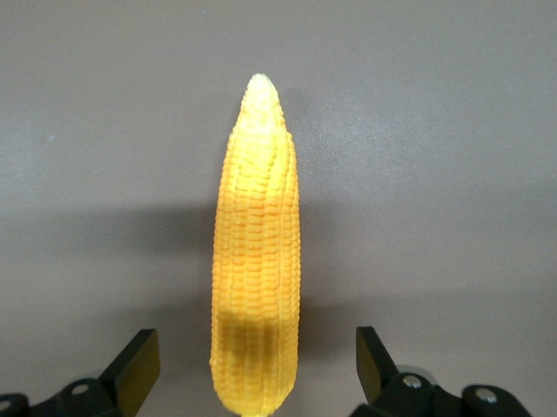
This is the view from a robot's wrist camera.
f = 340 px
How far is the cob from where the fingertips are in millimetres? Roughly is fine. approx 37 mm
